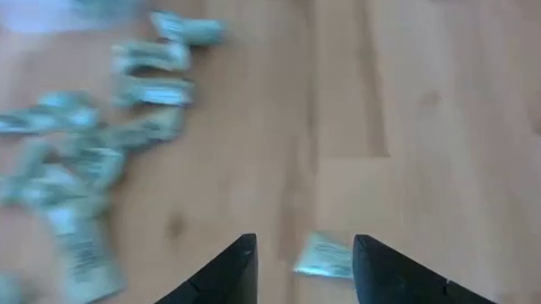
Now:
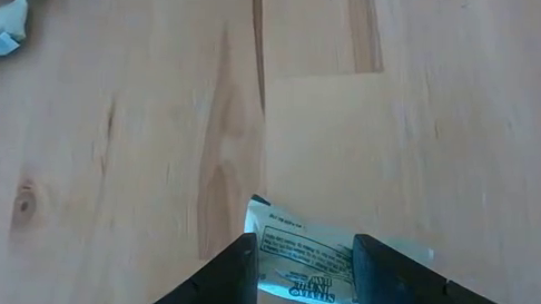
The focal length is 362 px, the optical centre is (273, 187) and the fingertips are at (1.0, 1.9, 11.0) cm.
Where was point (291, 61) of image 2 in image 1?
[333, 149]
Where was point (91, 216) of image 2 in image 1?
[213, 235]
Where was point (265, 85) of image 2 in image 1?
[317, 162]
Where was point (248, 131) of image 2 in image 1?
[306, 189]
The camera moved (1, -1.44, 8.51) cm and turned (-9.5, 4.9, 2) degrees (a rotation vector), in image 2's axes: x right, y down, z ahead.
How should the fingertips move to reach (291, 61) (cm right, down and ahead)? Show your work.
Match in image 1: (333, 149)
Lens distortion: small
Without the rotation = (333, 149) rotated by (9.5, -4.9, -2) degrees = (300, 86)
Disparity in y = 86 - 61 = 25 px
Pixels from centre = 86 - 187 = -101 px
Depth = (focal length × move down - pixels from centre × move ahead) / disparity = (362 × (-1.44) - (-101) × 8.51) / 25 = (-521.28 - (-859.51)) / 25 = 338.23 / 25 = 13.5 cm
Right of the camera = (x - centre x) × depth / focal length = (291 - 273) × 13.5 / 362 = 0.7 cm
Down from the camera = (y - centre y) × depth / focal length = (61 - 187) × 13.5 / 362 = -4.7 cm
Offset = (right, down, depth) - fingertips = (0.7, -4.7, 13.5) - (1.0, 1.9, 11.0) = (-0.3, -6.6, 2.5) cm
Between the fingers? no
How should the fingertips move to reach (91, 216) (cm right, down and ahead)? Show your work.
Match in image 1: (213, 235)
Lens distortion: small
Without the rotation = (213, 235) rotated by (9.5, -4.9, -2) degrees = (182, 178)
Disparity in x = 182 - 91 = 91 px
Pixels from centre = 182 - 273 = -91 px
Depth = (focal length × move right - pixels from centre × move ahead) / disparity = (362 × 1 - (-91) × 8.51) / 91 = (362 - (-774.41)) / 91 = 1136.41 / 91 = 12.5 cm
Right of the camera = (x - centre x) × depth / focal length = (91 - 273) × 12.5 / 362 = -6.3 cm
Down from the camera = (y - centre y) × depth / focal length = (216 - 187) × 12.5 / 362 = 1.0 cm
Offset = (right, down, depth) - fingertips = (-6.3, 1.0, 12.5) - (1.0, 1.9, 11.0) = (-7.3, -0.9, 1.5) cm
Between the fingers? no
